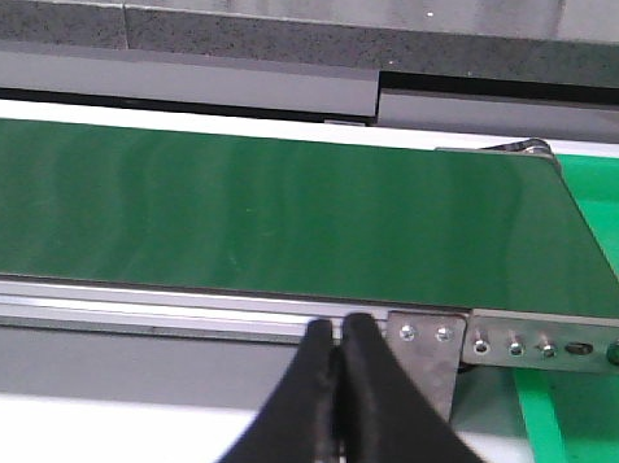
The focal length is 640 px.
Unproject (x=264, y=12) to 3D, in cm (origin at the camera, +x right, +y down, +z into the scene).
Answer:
(-3.9, -18.9, 54.5)

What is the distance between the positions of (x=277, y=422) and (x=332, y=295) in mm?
200

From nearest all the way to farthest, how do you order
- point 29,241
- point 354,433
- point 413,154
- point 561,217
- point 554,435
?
point 354,433 < point 554,435 < point 29,241 < point 561,217 < point 413,154

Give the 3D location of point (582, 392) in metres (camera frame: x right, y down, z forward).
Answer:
(0.139, 0.082, 0.329)

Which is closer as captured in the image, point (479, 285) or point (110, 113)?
point (479, 285)

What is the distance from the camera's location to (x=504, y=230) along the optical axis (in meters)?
0.327

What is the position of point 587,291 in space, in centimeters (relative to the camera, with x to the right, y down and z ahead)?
(12.6, 2.7, 28.8)

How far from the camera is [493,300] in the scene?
0.280 meters

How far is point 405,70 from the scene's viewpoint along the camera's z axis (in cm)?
54.7

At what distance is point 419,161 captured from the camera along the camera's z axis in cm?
38.6

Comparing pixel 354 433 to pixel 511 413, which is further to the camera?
pixel 511 413

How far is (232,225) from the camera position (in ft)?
1.056

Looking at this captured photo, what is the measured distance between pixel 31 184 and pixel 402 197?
198 mm

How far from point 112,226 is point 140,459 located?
107 mm

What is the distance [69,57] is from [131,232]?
0.331m

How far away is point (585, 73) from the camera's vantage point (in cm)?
53.5

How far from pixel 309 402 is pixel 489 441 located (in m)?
0.249

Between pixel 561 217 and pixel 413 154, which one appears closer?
pixel 561 217

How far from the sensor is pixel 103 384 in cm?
32.6

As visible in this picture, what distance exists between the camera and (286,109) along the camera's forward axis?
59.1 centimetres

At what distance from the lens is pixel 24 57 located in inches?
22.72

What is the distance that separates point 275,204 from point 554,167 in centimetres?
17.7

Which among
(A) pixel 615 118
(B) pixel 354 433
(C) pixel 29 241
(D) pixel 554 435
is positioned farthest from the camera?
(A) pixel 615 118
